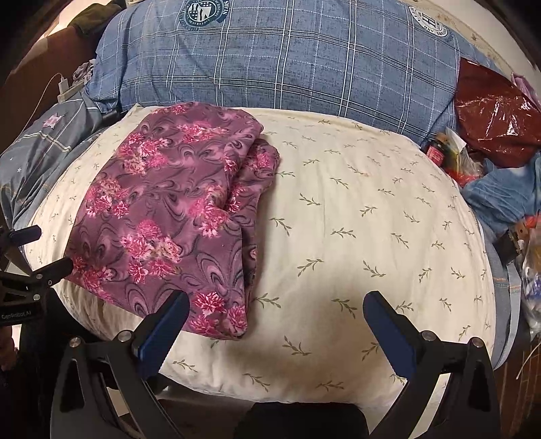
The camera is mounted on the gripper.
[INFO] depth at the blue plaid quilt at (271, 64): 15.8 inches.
[INFO] distance between pixel (270, 209) and the blue plaid quilt at (271, 64): 16.5 inches.
[INFO] closer to viewer pixel (162, 241) vs pixel (185, 153): Pixel (162, 241).
[INFO] pixel (270, 209) camera distance: 9.5 inches.
